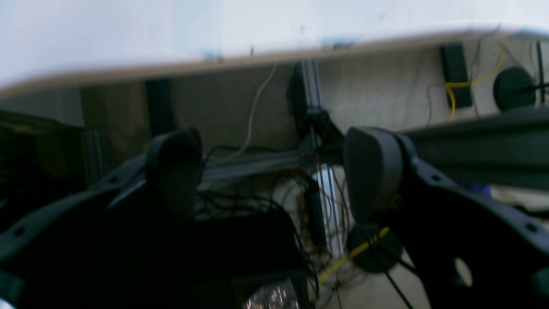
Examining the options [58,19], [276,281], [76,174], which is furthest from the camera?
[76,174]

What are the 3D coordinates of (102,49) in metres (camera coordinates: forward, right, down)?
(0.157, -0.120, -0.073)

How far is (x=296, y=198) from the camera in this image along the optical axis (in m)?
0.919

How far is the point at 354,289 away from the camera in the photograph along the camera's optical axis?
95.7 cm

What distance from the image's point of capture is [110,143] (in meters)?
0.845

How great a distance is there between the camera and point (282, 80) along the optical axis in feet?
2.889

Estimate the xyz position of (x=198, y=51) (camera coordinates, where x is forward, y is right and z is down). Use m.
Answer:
(0.159, -0.055, -0.072)

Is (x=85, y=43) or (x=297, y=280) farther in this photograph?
(x=297, y=280)

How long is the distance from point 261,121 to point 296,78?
0.678 ft

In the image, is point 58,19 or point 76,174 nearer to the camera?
point 58,19

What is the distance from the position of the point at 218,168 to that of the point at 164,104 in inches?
11.84

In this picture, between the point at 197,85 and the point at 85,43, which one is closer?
the point at 85,43

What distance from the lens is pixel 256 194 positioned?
910mm

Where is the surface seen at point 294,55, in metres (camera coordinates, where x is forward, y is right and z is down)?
(0.165, 0.011, -0.072)

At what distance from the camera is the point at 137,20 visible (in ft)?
0.514

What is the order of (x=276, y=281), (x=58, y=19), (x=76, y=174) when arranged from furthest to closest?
1. (x=76, y=174)
2. (x=276, y=281)
3. (x=58, y=19)

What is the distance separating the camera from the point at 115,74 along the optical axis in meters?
0.165

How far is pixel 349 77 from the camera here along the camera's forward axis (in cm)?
92.4

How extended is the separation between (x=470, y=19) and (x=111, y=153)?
101.7 centimetres

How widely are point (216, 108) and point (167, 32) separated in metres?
0.749

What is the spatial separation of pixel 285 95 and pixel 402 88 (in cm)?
48.3

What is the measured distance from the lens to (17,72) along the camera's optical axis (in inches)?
6.15

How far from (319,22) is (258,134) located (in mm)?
732
